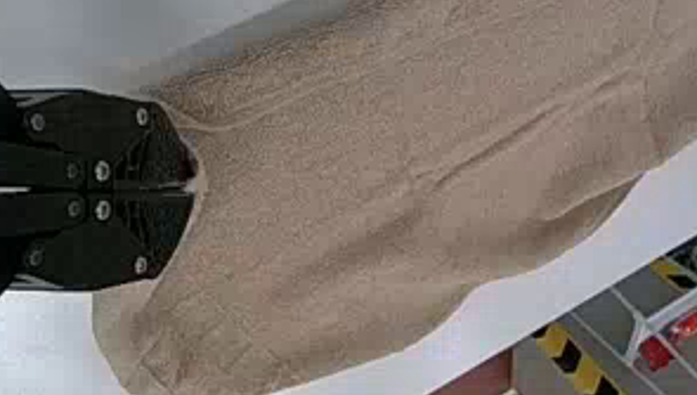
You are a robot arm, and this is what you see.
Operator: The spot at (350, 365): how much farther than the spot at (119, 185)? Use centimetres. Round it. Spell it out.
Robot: twenty-two centimetres
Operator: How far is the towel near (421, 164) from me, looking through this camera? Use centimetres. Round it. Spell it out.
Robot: thirty-two centimetres
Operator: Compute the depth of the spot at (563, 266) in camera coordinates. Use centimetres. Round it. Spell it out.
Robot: forty-nine centimetres
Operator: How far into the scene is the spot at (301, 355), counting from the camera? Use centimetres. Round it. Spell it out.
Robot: thirty-seven centimetres
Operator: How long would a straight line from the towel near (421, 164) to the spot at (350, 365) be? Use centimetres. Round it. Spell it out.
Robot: seventeen centimetres
